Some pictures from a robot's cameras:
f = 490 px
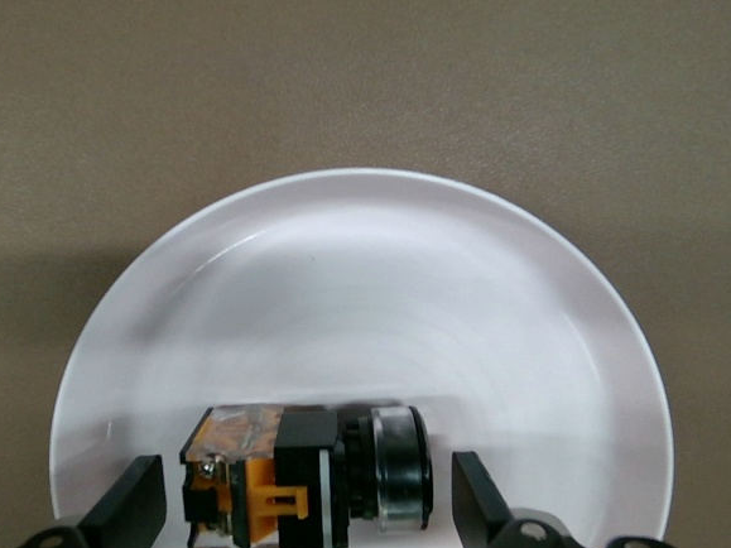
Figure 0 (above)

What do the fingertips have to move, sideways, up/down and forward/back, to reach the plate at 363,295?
Right by 18 mm; up by 57 mm; back by 5 mm

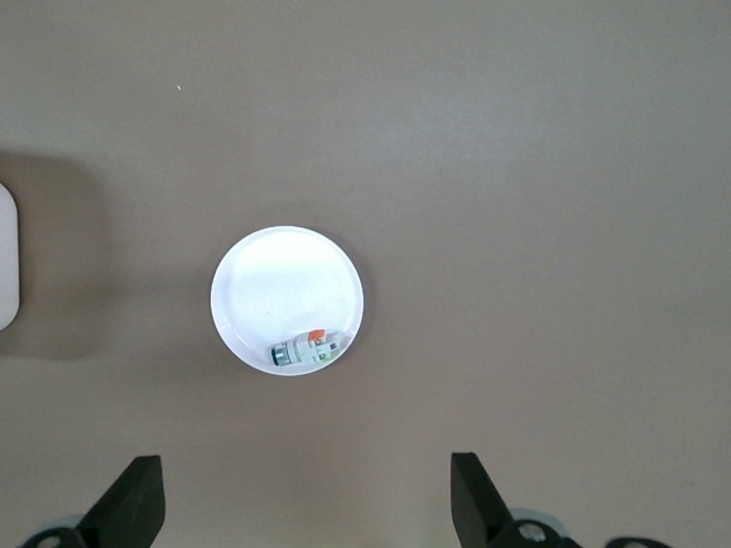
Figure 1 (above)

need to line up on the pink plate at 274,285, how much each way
Left by 65 mm; up by 9 mm

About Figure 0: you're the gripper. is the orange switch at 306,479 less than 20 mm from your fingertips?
No

